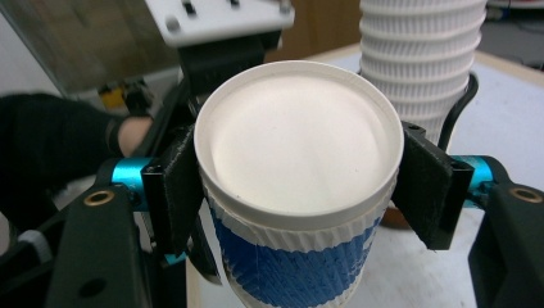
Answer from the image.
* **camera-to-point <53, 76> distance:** 2227 millimeters.
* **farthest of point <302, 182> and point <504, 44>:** Point <504, 44>.
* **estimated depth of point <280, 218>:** 69 millimeters.
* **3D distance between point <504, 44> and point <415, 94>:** 2396 millimeters.
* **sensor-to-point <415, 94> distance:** 193 millimeters.
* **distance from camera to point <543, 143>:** 313 millimeters.
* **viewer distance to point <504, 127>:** 343 millimeters.
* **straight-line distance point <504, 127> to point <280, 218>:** 400 millimeters.
